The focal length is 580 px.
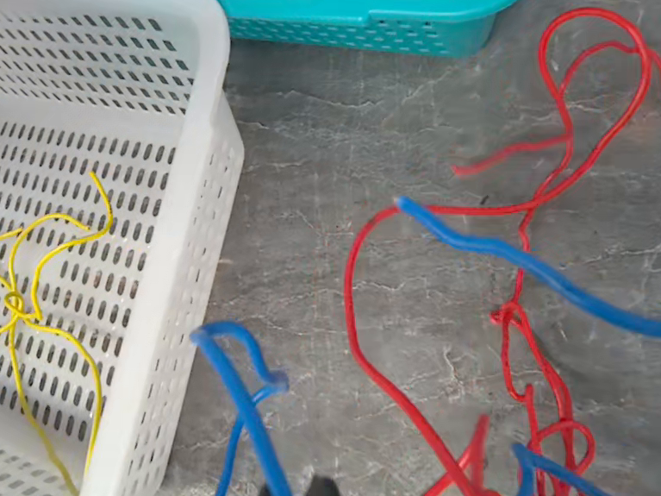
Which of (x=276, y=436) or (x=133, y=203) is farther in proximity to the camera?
(x=133, y=203)

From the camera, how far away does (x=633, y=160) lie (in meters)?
0.280

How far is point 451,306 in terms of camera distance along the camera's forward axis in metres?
0.293

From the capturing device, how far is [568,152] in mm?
289

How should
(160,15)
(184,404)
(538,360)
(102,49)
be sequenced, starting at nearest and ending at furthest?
(160,15) < (538,360) < (102,49) < (184,404)

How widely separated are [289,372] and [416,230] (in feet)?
0.314

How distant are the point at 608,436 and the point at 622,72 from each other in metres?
0.158

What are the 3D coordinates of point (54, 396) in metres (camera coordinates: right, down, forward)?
(-0.165, 0.081, 0.346)

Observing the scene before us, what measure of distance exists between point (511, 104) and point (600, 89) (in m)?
0.041

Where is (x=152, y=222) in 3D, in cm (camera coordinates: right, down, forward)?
(-10.8, -1.6, 34.7)

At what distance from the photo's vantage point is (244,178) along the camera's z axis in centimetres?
34.2

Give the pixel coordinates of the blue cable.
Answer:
(466,239)

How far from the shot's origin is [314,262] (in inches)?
12.54

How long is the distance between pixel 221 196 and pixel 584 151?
0.599ft

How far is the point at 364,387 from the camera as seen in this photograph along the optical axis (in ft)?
0.980

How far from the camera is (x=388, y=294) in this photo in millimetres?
303

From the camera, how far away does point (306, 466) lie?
30.0 centimetres

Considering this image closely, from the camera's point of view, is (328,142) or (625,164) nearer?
(625,164)
